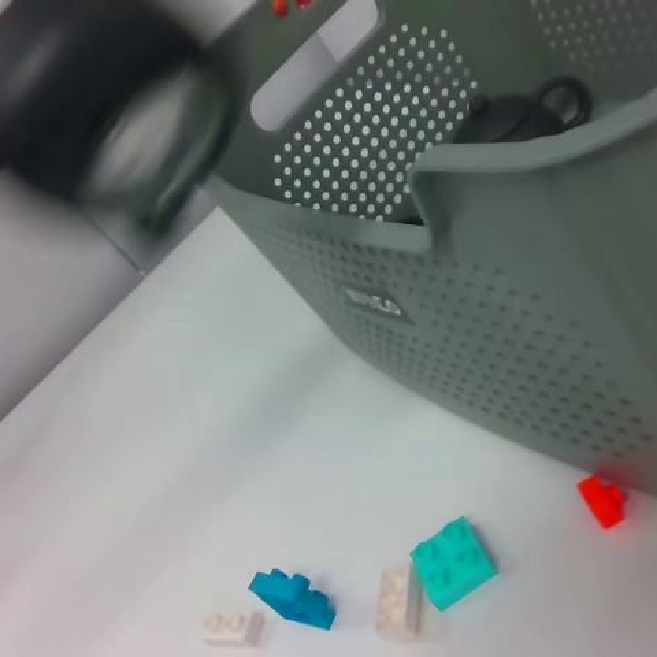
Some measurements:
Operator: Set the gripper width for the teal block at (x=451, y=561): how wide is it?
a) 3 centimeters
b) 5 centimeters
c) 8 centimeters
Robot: a) 3 centimeters
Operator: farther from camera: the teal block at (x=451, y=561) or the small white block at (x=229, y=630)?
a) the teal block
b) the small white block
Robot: b) the small white block
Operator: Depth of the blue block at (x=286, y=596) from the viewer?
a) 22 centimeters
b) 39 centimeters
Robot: b) 39 centimeters
